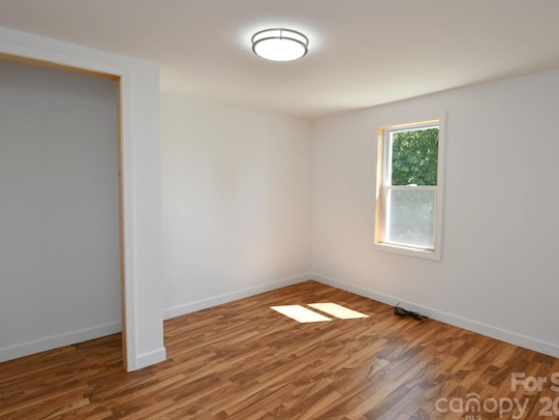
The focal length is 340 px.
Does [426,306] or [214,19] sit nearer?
[214,19]

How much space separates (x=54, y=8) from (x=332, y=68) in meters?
1.92

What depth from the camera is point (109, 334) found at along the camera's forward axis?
3436 mm

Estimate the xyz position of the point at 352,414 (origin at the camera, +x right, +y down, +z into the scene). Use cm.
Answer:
(48, 134, 221)

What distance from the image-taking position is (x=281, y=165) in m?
4.85

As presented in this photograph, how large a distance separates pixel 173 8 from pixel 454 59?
2.07 meters

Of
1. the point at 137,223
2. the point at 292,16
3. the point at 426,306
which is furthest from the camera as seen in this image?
the point at 426,306

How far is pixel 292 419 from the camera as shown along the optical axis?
7.12ft

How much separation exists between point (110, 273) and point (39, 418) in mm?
1447

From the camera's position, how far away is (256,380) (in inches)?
103

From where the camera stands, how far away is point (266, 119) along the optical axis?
4615mm

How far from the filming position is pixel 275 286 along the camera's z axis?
486cm

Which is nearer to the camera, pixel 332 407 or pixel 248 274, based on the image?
pixel 332 407

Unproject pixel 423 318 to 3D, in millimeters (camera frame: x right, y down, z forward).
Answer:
(1607, 1207, 3747)

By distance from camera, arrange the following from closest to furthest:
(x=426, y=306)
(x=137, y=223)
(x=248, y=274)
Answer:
(x=137, y=223) → (x=426, y=306) → (x=248, y=274)

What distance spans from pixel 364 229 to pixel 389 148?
108cm

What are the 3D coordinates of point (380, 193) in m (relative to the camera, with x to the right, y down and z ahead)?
(1.30, -0.20, 4.31)

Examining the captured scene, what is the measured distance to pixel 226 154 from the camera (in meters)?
4.24

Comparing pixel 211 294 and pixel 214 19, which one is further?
pixel 211 294

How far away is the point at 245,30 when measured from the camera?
216cm

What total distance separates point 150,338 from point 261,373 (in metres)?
0.98

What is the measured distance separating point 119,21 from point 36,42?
0.70 metres

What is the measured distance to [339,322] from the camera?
369 centimetres
